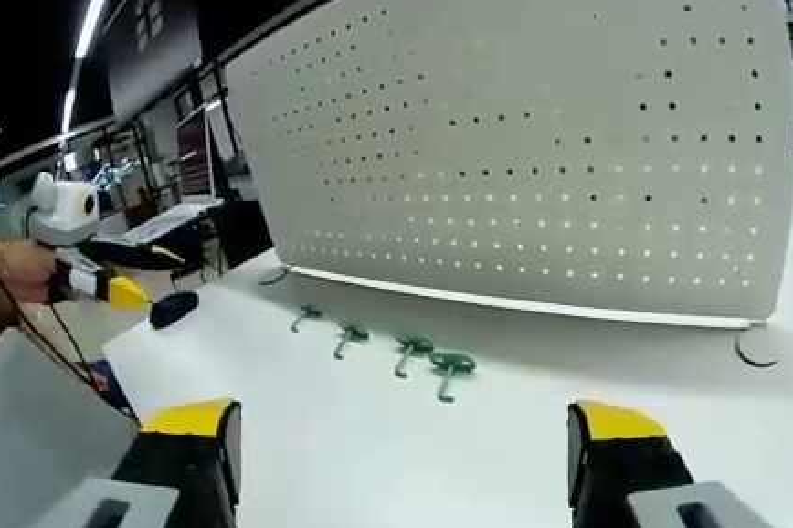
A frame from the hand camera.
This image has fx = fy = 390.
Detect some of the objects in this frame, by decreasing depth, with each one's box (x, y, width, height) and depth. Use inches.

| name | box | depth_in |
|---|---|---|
| black computer mouse | [150, 290, 49, 39] | 21.9 |
| green hook | [333, 323, 36, 35] | 16.6 |
| green hook | [395, 336, 40, 42] | 14.9 |
| green hook | [429, 353, 46, 51] | 13.1 |

